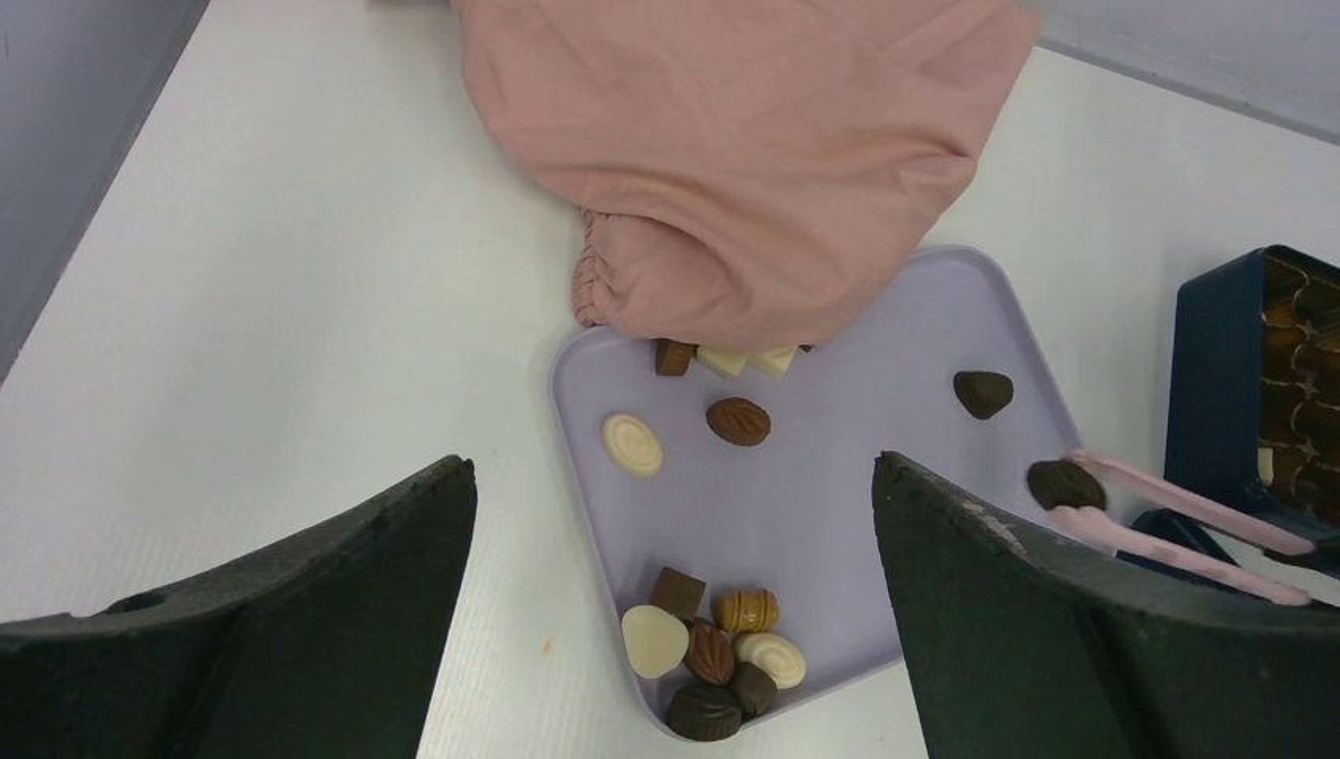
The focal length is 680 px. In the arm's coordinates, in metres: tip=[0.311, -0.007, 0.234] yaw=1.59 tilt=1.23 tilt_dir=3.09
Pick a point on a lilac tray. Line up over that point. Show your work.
Lilac tray: at (751, 514)
Spot straight below the gripper: (598, 555)
Offset right in the picture ≈ 0.082 m
Offset up in the picture ≈ 0.022 m
Picture right, in the arm's axes = (cos(yaw), sin(yaw)) = (cos(1.59), sin(1.59)) = (-0.019, 1.000)
Picture up, in the arm's axes = (-sin(yaw), cos(yaw)) = (-1.000, -0.019)
Move = offset right · picture right + offset up · picture up = 0.082 · (-0.019, 1.000) + 0.022 · (-1.000, -0.019) = (-0.024, 0.082) m
New position = tip + move = (0.311, -0.007) + (-0.024, 0.082) = (0.287, 0.075) m
Length of the move = √((-0.024)² + 0.082²) = 0.085 m
Lined up before the move (within 0.02 m)? 0.085 ≥ 0.02, so no
